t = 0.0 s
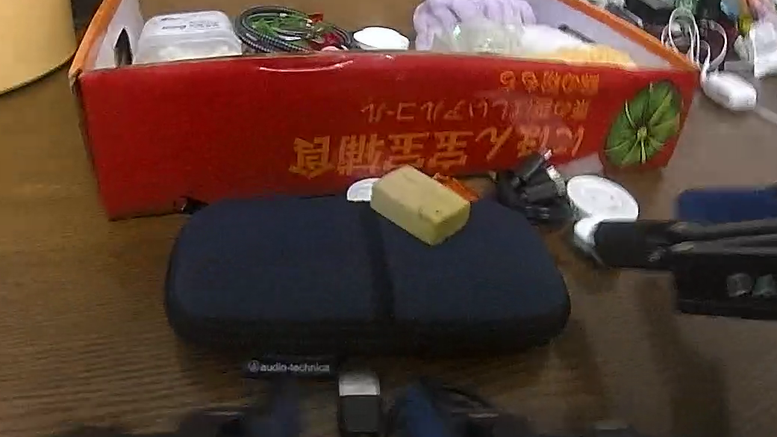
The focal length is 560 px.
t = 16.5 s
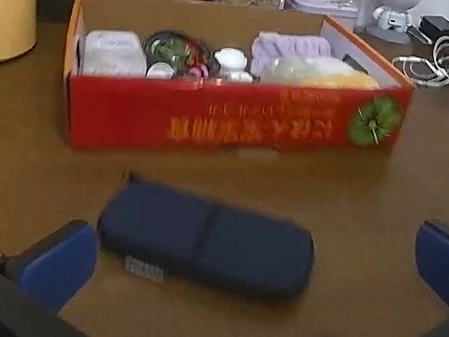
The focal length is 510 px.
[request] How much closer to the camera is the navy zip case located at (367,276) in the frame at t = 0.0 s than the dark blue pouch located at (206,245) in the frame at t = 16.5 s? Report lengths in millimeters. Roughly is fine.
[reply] 127 mm
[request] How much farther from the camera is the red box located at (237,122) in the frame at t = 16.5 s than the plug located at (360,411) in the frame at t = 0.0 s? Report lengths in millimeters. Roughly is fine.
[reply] 276 mm
